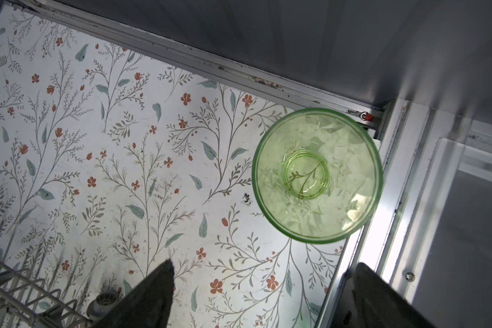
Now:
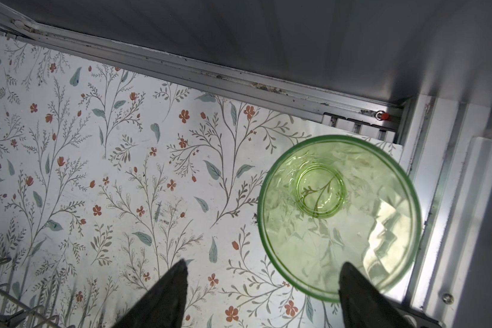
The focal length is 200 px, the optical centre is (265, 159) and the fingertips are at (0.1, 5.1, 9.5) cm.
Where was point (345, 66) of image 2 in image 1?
[335, 67]
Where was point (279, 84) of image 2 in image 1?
[276, 79]
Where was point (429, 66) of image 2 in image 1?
[407, 72]
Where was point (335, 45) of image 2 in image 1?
[328, 46]
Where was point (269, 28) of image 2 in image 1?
[272, 25]
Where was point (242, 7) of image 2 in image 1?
[250, 4]
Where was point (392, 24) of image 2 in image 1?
[376, 31]
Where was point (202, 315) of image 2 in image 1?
[188, 287]
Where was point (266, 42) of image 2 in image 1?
[268, 38]
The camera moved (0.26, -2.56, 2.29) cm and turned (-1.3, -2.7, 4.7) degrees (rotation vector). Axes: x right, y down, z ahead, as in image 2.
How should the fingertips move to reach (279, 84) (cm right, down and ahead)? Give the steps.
Match in image 1: (276, 79)
Lens distortion: small, but non-square pixels can throw off triangulation
Estimated depth ≈ 29.6 cm
Right of the camera ≈ 2.2 cm
Down from the camera ≈ -10.4 cm
Offset = (right, down, depth) - fingertips = (2.2, -10.4, 29.6) - (0.1, 5.1, 9.5) = (2.1, -15.5, 20.1) cm
Is that point where the fingertips would close? no
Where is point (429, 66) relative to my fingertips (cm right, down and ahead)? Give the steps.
Match in image 1: (407, 72)
Lens distortion: small
With the camera's turn undone = (407, 72) rotated by (1.3, 2.7, -4.7) degrees = (415, 51)
Shift in y = 51 - 66 = -15 px
Pixels from centre = 51 - 159 = -108 px
Depth = (focal length * move down - pixels from centre * move ahead) / shift = (200 * (-2.56) - (-108) * 2.29) / (-15) = (-512 - (-247.32)) / (-15) = -264.68 / (-15) = 17.6 cm
Right of the camera ≈ 14.5 cm
Down from the camera ≈ -7.7 cm
Offset = (right, down, depth) - fingertips = (14.5, -7.7, 17.6) - (0.1, 5.1, 9.5) = (14.4, -12.8, 8.1) cm
Is that point where the fingertips would close? no
